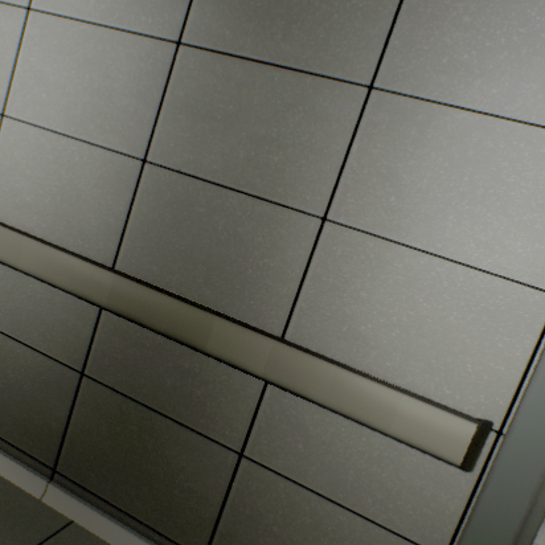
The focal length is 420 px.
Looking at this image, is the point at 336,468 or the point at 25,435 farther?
the point at 25,435

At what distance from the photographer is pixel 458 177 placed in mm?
1454

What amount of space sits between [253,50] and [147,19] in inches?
20.0

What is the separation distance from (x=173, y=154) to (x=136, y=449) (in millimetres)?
1263

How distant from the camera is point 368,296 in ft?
5.01

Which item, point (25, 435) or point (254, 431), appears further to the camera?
point (25, 435)

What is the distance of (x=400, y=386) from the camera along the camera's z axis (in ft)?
4.76

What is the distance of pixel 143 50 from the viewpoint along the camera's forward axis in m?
1.85

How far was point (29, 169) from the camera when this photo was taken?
6.60 ft

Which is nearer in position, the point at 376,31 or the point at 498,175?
the point at 498,175

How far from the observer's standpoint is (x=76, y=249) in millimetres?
1920

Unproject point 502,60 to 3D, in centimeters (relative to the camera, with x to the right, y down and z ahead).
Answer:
(75, -69, 143)

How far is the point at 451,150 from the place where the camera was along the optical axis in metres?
1.46

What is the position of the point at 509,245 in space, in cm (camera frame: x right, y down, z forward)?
(78, -8, 140)

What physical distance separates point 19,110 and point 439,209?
192cm

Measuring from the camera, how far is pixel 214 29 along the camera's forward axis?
5.75 feet

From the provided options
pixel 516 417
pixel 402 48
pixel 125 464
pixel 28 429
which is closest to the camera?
pixel 516 417

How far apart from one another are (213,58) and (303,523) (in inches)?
72.8

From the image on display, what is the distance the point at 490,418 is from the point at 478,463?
0.53 ft

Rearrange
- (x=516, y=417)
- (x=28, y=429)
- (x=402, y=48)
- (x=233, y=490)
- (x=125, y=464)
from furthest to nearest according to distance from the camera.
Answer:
(x=28, y=429)
(x=125, y=464)
(x=233, y=490)
(x=402, y=48)
(x=516, y=417)

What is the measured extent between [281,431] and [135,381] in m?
0.67

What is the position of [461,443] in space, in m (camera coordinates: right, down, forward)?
(0.63, 0.58, 1.37)

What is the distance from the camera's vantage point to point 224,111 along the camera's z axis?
68.0 inches
